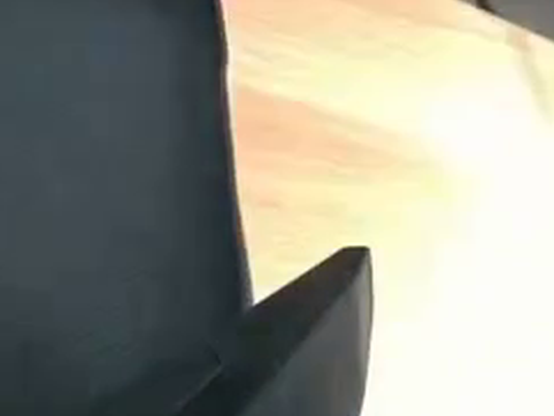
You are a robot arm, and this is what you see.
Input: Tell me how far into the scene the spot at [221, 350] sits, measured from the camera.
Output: 3.1in
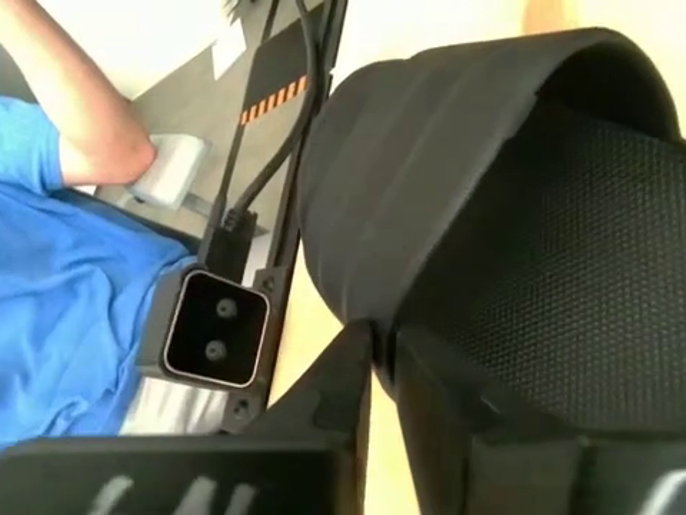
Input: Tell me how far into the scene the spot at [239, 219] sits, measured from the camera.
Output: 8.8in
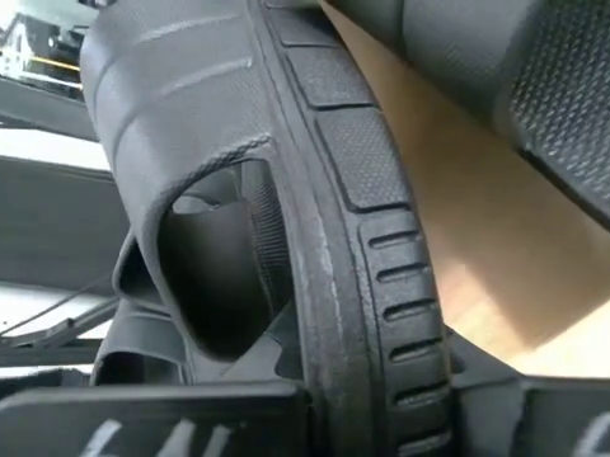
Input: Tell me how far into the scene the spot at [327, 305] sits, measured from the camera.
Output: 2.4in
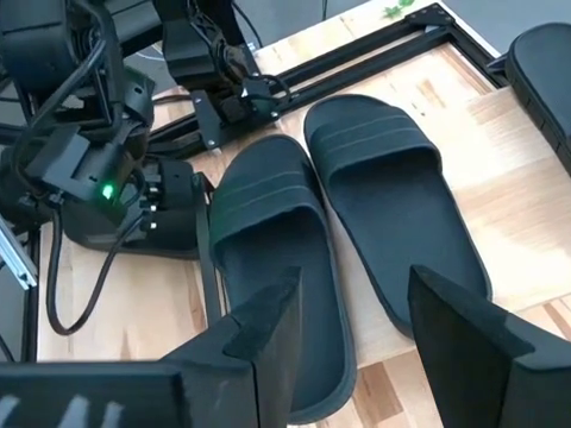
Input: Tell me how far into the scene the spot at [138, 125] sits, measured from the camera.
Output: 12.4in
